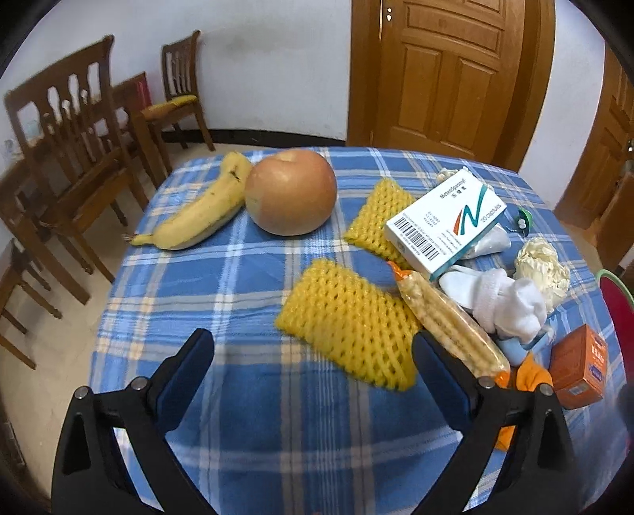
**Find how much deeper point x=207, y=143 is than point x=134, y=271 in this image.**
Depth difference is 1271 mm.

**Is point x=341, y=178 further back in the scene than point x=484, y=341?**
yes

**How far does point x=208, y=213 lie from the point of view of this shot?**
I'd say 178 mm.

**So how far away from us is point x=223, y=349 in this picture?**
It's about 136 mm away.

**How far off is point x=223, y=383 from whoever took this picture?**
About 123 mm.

